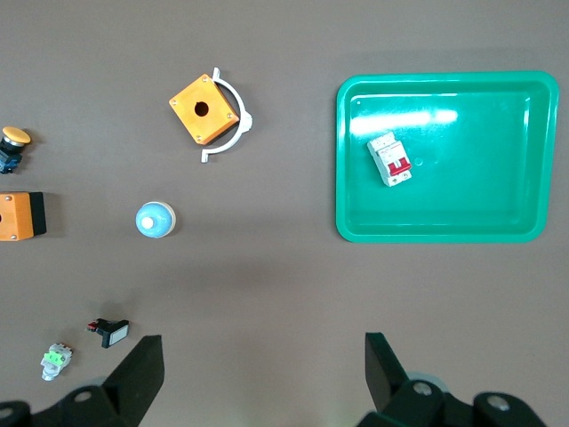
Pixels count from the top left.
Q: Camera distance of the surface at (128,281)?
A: 62.5 cm
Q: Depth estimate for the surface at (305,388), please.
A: 63.5 cm
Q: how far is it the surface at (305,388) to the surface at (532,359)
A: 40.6 cm
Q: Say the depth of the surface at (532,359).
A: 59.9 cm
